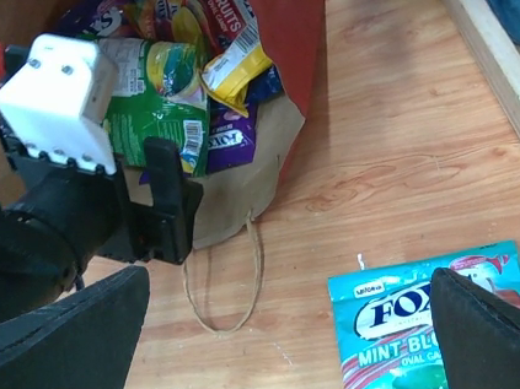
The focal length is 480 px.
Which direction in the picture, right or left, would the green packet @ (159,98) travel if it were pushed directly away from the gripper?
left
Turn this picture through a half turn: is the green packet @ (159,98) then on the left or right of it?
right
